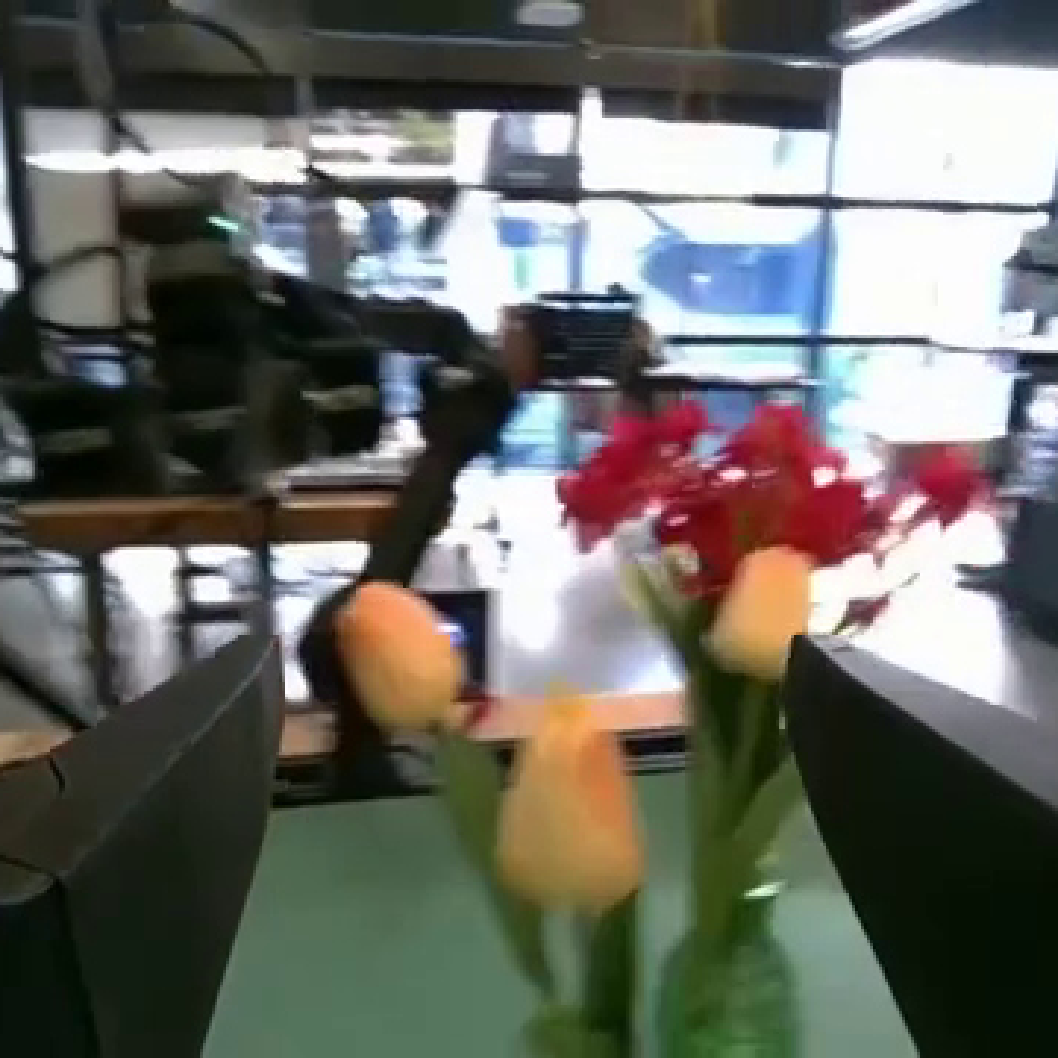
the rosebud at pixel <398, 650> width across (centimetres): 3
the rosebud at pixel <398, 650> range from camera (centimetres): 29
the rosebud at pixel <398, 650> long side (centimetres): 5
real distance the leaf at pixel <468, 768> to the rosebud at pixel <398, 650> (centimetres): 5
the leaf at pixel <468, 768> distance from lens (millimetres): 310
